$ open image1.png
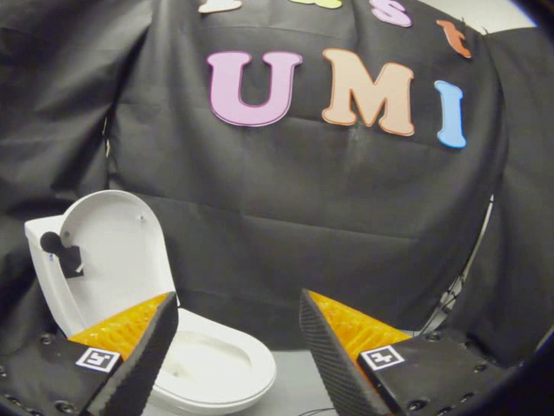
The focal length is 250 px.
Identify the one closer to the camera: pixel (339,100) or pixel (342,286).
pixel (339,100)
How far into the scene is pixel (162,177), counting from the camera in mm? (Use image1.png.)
785
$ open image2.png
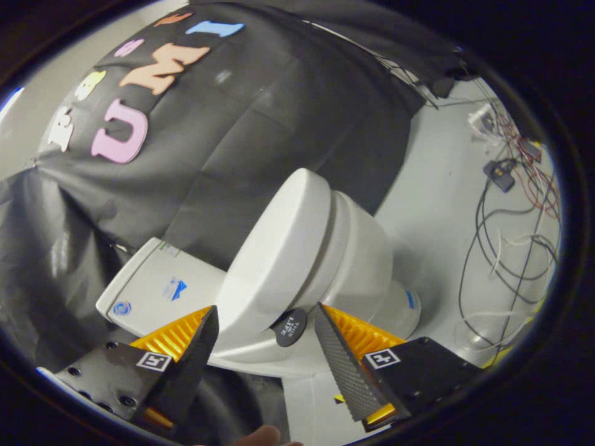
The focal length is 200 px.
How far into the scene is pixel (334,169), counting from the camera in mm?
717
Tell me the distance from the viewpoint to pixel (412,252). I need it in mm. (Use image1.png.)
802
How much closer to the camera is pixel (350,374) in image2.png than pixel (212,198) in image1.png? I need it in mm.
723
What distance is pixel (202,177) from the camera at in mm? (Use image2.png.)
661
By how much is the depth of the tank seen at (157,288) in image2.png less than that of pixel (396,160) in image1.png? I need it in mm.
344
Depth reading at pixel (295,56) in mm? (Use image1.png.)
658
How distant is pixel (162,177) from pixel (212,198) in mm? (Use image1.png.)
200
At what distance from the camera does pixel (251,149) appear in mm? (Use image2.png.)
649
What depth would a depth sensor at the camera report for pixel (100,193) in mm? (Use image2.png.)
588
